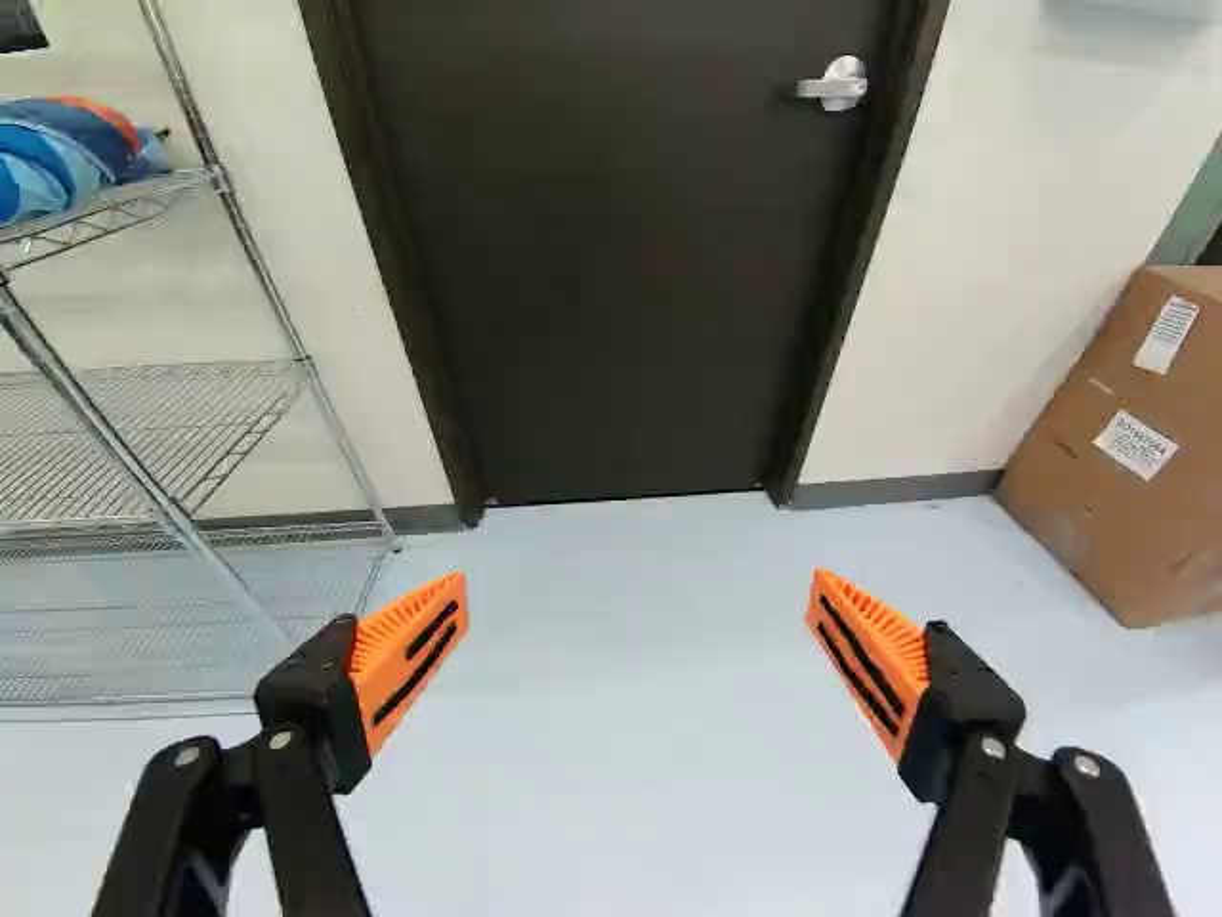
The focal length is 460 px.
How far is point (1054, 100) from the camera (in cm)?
78.5
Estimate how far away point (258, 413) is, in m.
1.016
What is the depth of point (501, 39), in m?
0.728
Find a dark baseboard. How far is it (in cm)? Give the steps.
Position in the image: (896, 491)
Edges: (790, 498), (998, 482)
Span in pixels = sqrt((998 - 790)^2 + (498 - 482)^2) = 209 px
Actual span: about 65.6 cm
Distance = focal length * actual span / span in pixels = 460 * 65.6 / 209 = 144.4 cm
